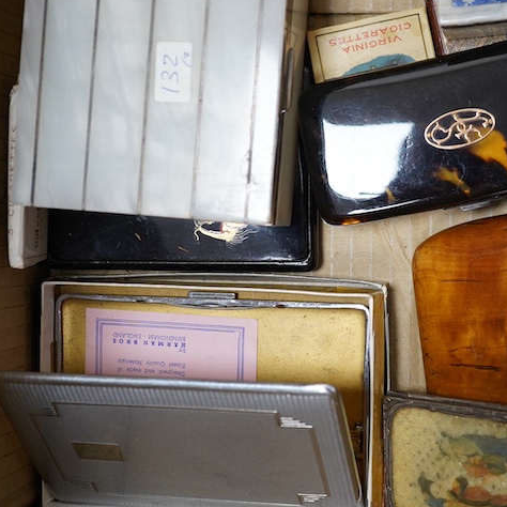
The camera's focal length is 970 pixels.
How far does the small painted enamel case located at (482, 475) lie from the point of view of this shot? Roughly 33.5 centimeters
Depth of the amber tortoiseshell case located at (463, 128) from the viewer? Roughly 35.0 centimeters
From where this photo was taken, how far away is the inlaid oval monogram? Roughly 35.1 centimeters
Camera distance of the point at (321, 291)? Roughly 37.5 centimeters
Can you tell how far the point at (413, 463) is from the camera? Roughly 34.6 centimeters
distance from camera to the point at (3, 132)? Roughly 36.4 centimeters
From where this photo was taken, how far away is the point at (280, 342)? Roughly 36.9 centimeters
